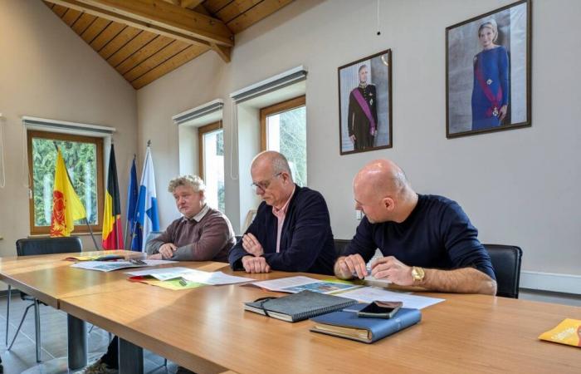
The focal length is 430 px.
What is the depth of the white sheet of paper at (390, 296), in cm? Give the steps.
Opposite edges: (343, 292), (438, 303)
Actual size across the line of sight ≈ 26.0 cm
Size in pixels = √((438 - 343)² + (303 - 292)²) = 96 px
Depth = focal length × actual size / size in pixels = 430 × 26.0 / 96 = 116.5 cm
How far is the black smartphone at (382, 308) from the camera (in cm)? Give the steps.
Opposite edges: (357, 314), (402, 303)
Actual size across the line of sight ≈ 9.5 cm
Size in pixels = √((402 - 357)² + (314 - 303)²) = 46 px
Depth = focal length × actual size / size in pixels = 430 × 9.5 / 46 = 88.8 cm
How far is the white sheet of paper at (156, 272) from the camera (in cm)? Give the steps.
Opposite edges: (129, 275), (193, 271)
Actual size across the line of sight ≈ 25.8 cm
Size in pixels = √((193 - 129)² + (275 - 271)²) = 64 px
Depth = focal length × actual size / size in pixels = 430 × 25.8 / 64 = 173.3 cm
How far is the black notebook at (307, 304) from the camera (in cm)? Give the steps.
Opposite edges: (244, 307), (357, 301)
Actual size across the line of sight ≈ 27.4 cm
Size in pixels = √((357 - 244)² + (307 - 301)²) = 113 px
Depth = focal length × actual size / size in pixels = 430 × 27.4 / 113 = 104.3 cm
